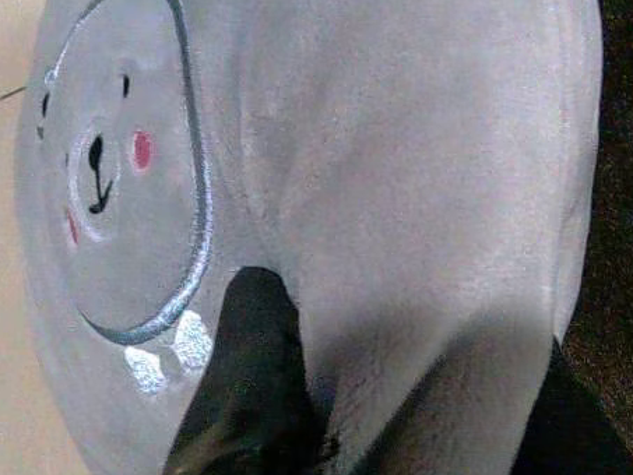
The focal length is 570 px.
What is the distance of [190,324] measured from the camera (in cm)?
10.7

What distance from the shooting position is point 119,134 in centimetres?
12.2

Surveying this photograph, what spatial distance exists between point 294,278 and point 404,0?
3.7 centimetres

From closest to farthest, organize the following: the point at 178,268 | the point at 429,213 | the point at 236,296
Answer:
the point at 429,213, the point at 236,296, the point at 178,268

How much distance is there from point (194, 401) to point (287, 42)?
50 mm

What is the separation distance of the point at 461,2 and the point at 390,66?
0.01m

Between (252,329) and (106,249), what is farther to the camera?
(106,249)

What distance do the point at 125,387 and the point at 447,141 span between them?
98mm

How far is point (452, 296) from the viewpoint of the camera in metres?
0.06

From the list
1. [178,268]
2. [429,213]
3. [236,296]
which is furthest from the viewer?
[178,268]

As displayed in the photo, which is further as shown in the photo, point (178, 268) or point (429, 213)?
point (178, 268)

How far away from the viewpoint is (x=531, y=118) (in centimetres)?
6.4

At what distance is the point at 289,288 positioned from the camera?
7.5 cm

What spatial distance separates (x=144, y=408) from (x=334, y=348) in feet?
0.25

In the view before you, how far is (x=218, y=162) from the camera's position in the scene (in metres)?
0.10

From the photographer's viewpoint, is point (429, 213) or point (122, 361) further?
point (122, 361)

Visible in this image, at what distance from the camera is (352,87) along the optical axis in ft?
0.23

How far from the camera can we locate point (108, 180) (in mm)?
125

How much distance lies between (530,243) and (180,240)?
6.8 centimetres

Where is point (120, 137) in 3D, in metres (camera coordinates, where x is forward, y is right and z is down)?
(0.122, -0.041, -0.021)

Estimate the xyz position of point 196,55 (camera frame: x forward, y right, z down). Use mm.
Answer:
(103, -21, -32)

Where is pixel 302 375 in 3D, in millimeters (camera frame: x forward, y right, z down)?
(65, -2, 16)

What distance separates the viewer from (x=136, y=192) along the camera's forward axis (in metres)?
0.12
